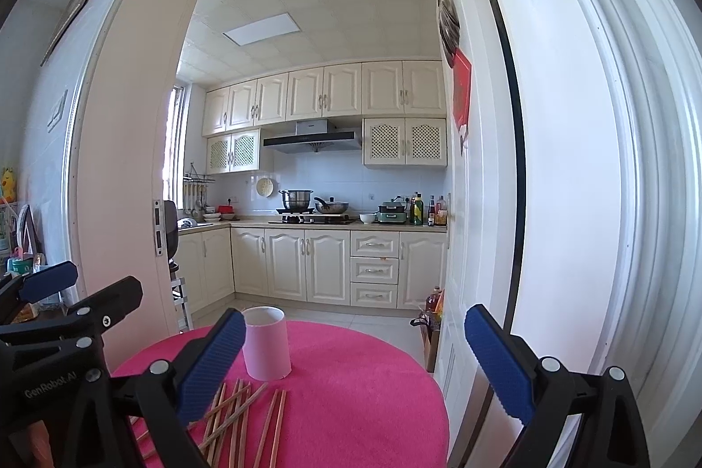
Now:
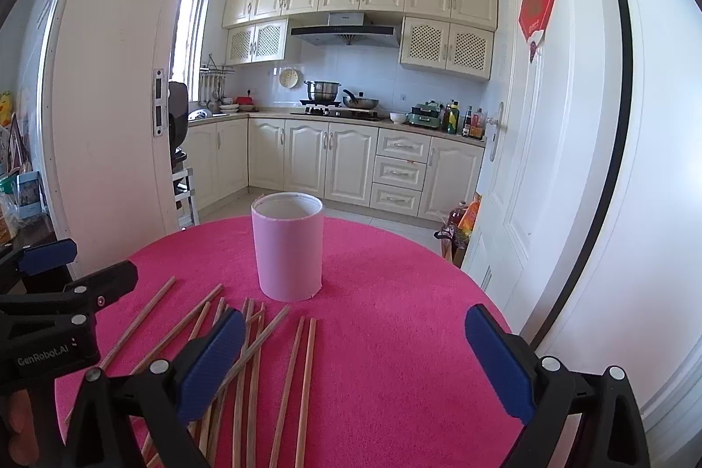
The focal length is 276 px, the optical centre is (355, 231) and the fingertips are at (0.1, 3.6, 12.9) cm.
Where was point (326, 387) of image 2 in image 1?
[291, 428]
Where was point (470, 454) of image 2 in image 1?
out of view
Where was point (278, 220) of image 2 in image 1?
[254, 326]
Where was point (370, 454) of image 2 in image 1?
[318, 466]
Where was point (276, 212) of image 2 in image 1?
[252, 320]
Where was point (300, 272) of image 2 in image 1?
[273, 360]
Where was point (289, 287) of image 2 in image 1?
[267, 370]
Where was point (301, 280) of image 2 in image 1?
[275, 365]
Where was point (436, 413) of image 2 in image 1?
[367, 443]
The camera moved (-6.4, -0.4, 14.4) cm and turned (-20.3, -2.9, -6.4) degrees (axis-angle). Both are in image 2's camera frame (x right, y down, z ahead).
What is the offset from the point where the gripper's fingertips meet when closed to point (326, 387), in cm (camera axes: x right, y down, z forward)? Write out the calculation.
Match in image 1: (291, 428)
Lens distortion: too large to triangulate
Estimated depth ≈ 21.4 cm
Right of the camera ≈ -2.6 cm
Down from the camera ≈ 13.7 cm
From the fingertips = (right, down, depth) - fingertips = (-2.6, 13.7, 21.4) - (0.1, 3.6, 12.9) = (-2.7, 10.1, 8.5) cm
Between the fingers? no
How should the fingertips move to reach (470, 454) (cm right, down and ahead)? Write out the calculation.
Match in image 1: out of view, so can't triangulate
Estimated depth ≈ 15.2 cm
Right of the camera ≈ 9.3 cm
Down from the camera ≈ 18.0 cm
From the fingertips = (right, down, depth) - fingertips = (9.3, 18.0, 15.2) - (0.1, 3.6, 12.9) = (9.2, 14.4, 2.3) cm
Between the fingers? no
